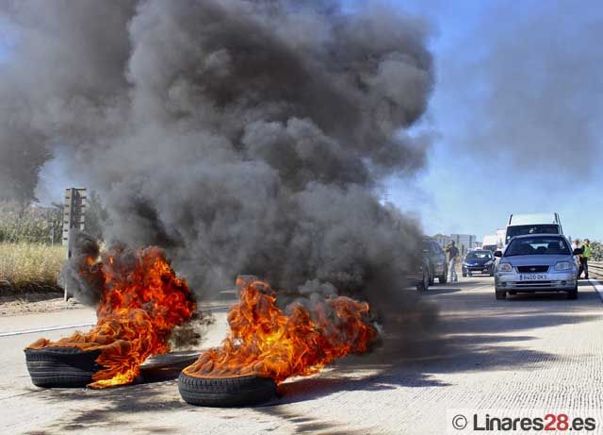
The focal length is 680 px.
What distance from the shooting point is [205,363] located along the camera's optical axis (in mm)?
6105

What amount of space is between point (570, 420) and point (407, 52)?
657 cm

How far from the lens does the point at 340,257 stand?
7246 millimetres

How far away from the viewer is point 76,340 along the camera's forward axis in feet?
22.5

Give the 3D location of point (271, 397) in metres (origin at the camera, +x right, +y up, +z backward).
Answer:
(-0.26, -1.60, -6.00)

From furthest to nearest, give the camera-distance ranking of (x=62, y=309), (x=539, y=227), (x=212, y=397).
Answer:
(x=539, y=227) → (x=62, y=309) → (x=212, y=397)

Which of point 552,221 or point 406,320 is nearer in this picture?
point 406,320

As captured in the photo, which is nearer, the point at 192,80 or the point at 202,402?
the point at 202,402

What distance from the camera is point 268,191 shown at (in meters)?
7.64

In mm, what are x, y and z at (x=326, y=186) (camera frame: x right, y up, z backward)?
(296, 369, -8008)

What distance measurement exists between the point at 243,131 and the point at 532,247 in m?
12.1

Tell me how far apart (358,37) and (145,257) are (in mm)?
4834

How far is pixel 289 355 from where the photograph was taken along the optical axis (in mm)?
6121

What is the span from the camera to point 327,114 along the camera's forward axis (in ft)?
31.2

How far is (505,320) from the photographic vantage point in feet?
42.2

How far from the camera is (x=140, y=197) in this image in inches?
322

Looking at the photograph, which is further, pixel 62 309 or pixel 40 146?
pixel 62 309

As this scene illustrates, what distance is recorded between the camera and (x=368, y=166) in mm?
9352

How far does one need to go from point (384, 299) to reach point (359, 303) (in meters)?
1.30

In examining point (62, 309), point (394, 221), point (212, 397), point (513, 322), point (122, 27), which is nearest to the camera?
point (212, 397)

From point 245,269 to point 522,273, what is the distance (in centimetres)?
1184

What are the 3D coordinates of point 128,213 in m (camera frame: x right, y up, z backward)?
(-2.11, 0.05, -8.26)

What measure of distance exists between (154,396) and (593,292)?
55.6 feet
